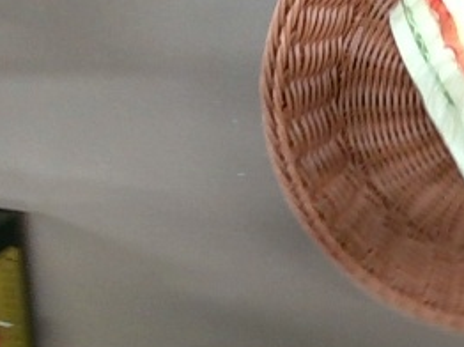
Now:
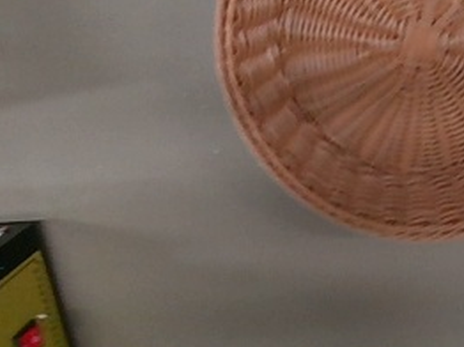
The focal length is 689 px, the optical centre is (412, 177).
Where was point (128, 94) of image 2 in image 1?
[152, 89]
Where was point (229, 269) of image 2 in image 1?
[229, 310]
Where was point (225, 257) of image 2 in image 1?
[227, 296]
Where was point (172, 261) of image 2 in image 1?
[166, 287]
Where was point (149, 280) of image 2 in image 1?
[136, 303]
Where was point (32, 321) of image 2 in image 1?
out of view
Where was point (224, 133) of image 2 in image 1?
[253, 155]
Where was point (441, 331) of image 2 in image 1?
out of view
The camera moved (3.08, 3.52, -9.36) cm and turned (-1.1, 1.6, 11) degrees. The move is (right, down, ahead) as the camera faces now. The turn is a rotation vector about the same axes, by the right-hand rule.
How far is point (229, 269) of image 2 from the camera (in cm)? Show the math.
Match in image 1: (229, 310)
Lens distortion: small
Corrected for the turn = (229, 310) rotated by (1.1, -1.6, -11) degrees = (237, 332)
Parallax in y = 332 − 269 = 63 px
Pixels from centre = 332 − 177 = 155 px
Depth = (focal length × move down − pixels from centre × move ahead) ÷ parallax = (689 × 3.52 − 155 × (-9.36)) ÷ 63 = (2425.28 − (-1450.8)) ÷ 63 = 3876.08 ÷ 63 = 61.5 cm
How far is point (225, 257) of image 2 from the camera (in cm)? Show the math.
Match in image 1: (227, 296)
Lens distortion: small
Corrected for the turn = (227, 296) rotated by (1.1, -1.6, -11) degrees = (232, 318)
Parallax in y = 318 − 257 = 61 px
Pixels from centre = 318 − 177 = 141 px
Depth = (focal length × move down − pixels from centre × move ahead) ÷ parallax = (689 × 3.52 − 141 × (-9.36)) ÷ 61 = (2425.28 − (-1319.76)) ÷ 61 = 3745.04 ÷ 61 = 61.4 cm
